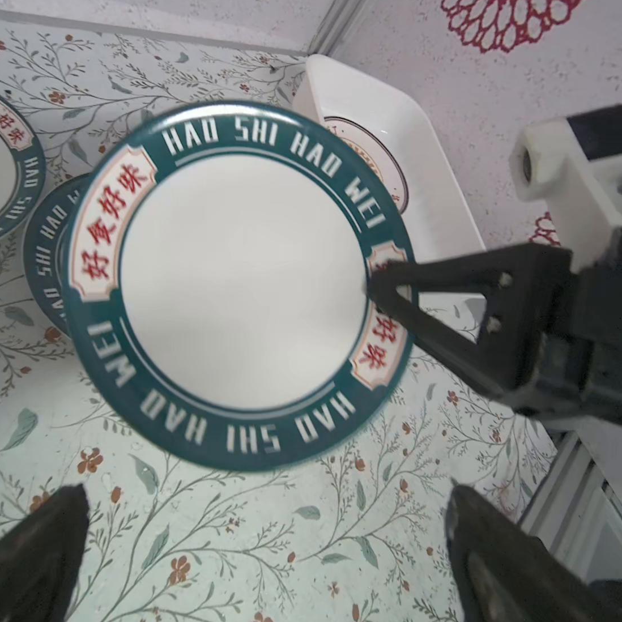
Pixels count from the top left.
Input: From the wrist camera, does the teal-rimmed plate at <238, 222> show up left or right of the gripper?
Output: Left
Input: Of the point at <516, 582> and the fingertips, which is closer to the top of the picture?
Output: The fingertips
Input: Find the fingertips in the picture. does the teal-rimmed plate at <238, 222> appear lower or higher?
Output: Higher
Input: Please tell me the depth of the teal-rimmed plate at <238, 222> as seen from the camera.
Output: Approximately 202mm
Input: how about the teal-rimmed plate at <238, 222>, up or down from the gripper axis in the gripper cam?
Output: Up
